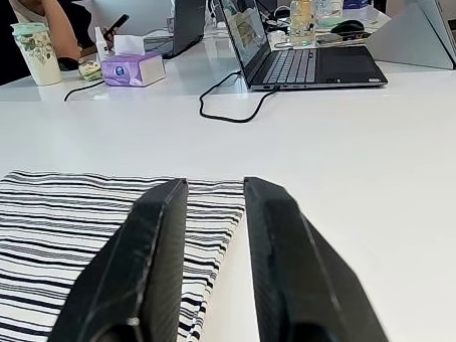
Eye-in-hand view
The purple tissue box at pixel (124, 70) has a width of 6.7 centimeters.
From the lens, the purple tissue box at pixel (124, 70) is about 72.1 centimeters away.
The laptop at pixel (277, 70) appears at a camera distance of 67.4 centimeters.
The actual distance between the purple tissue box at pixel (124, 70) and the laptop at pixel (277, 70) is close to 35.8 centimeters.
